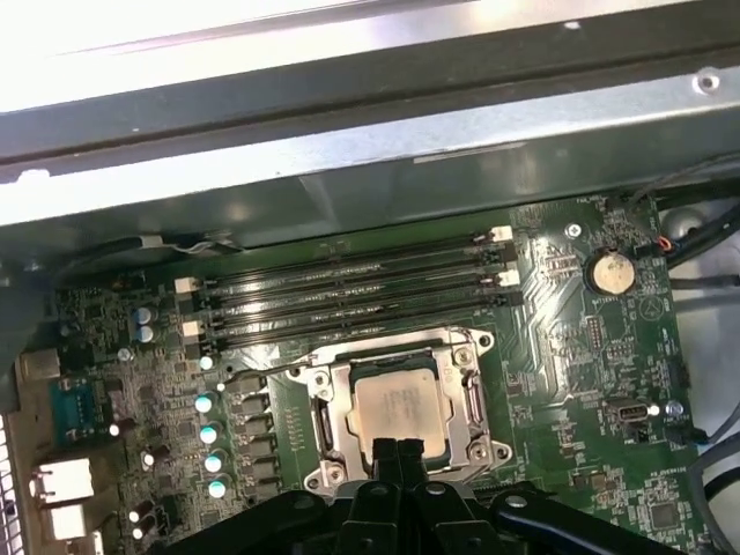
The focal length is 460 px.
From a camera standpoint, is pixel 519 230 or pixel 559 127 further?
pixel 519 230

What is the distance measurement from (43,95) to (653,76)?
295mm

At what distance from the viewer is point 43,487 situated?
0.643ft

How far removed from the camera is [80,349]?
218 mm

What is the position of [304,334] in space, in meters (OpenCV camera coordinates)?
(-0.030, 0.025, 0.223)

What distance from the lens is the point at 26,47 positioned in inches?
9.87

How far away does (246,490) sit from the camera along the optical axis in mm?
224

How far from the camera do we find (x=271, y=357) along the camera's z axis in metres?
0.225

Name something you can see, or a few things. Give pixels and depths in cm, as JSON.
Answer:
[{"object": "socket", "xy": [322, 417], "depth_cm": 22.1}, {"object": "seated chip", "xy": [399, 399], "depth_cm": 21.7}]

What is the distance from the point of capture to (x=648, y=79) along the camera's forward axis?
0.253 ft

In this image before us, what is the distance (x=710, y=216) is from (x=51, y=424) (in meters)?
0.345

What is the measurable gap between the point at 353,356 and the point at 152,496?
0.121 meters

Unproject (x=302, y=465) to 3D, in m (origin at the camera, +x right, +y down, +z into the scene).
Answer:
(-0.032, 0.090, 0.224)

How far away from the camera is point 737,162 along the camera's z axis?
8.33 inches

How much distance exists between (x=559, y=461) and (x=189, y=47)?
0.294m

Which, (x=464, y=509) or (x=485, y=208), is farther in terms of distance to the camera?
(x=485, y=208)

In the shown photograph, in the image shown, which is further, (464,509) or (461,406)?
(461,406)

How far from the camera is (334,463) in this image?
0.219 m
